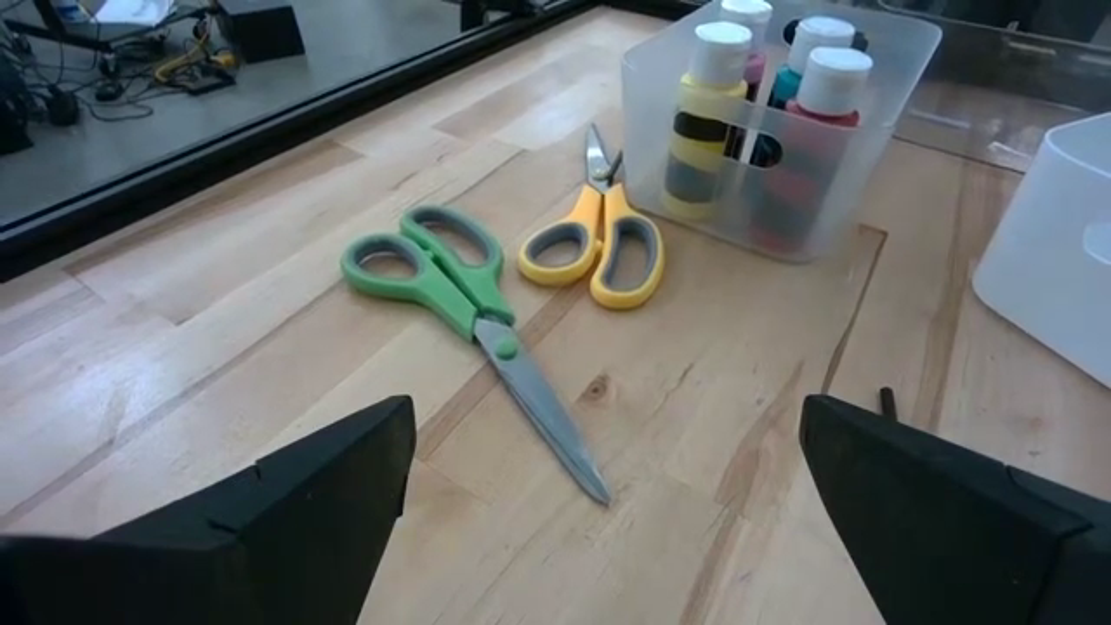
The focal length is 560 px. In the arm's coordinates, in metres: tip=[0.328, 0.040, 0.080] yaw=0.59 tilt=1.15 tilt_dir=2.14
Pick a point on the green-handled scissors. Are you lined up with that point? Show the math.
Green-handled scissors: pixel (448, 285)
Going straight down, the gripper lands at: (579, 608)
Error right in the image ≈ -0.062 m
Error up in the image ≈ 0.144 m
Image right, in the arm's axes = (cos(yaw), sin(yaw)) = (cos(0.59), sin(0.59)) = (0.831, 0.556)
Image up, in the arm's axes = (-sin(yaw), cos(yaw)) = (-0.556, 0.831)
Move = error right × image right + error up × image up = -0.062 × (0.831, 0.556) + 0.144 × (-0.556, 0.831) = (-0.132, 0.085) m
New position = tip + move = (0.328, 0.040) + (-0.132, 0.085) = (0.196, 0.125) m
Length of the move = √((-0.132)² + 0.085²) = 0.157 m
Lined up (within 0.02 m)? 0.157 ≥ 0.02, so no
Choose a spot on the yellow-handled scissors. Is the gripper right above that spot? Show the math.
Yellow-handled scissors: pixel (603, 202)
Going straight down, the gripper lands at: (579, 608)
Error right in the image ≈ 0.017 m
Error up in the image ≈ 0.225 m
Image right, in the arm's axes = (cos(yaw), sin(yaw)) = (cos(0.59), sin(0.59)) = (0.831, 0.556)
Image up, in the arm's axes = (-sin(yaw), cos(yaw)) = (-0.556, 0.831)
Move = error right × image right + error up × image up = 0.017 × (0.831, 0.556) + 0.225 × (-0.556, 0.831) = (-0.111, 0.196) m
New position = tip + move = (0.328, 0.040) + (-0.111, 0.196) = (0.217, 0.236) m
Length of the move = √((-0.111)² + 0.196²) = 0.225 m
Lined up (within 0.02 m)? 0.225 ≥ 0.02, so no
